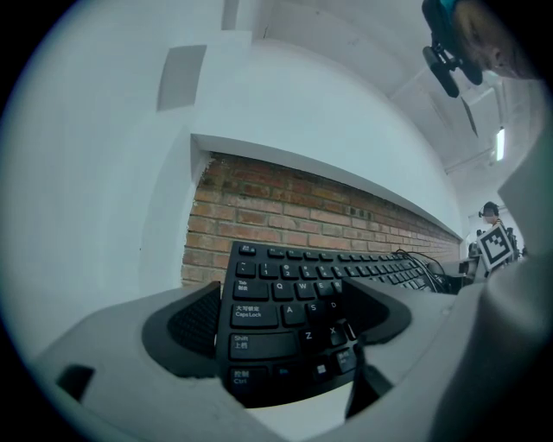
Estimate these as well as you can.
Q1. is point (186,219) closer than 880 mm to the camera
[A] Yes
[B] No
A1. A

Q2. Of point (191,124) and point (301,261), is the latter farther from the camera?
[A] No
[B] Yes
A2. A

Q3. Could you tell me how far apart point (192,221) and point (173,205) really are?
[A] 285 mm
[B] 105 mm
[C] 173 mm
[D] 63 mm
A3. B

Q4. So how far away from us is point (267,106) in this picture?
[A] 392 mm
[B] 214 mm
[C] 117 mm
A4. A

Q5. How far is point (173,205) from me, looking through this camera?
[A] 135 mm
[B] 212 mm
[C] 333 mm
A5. C

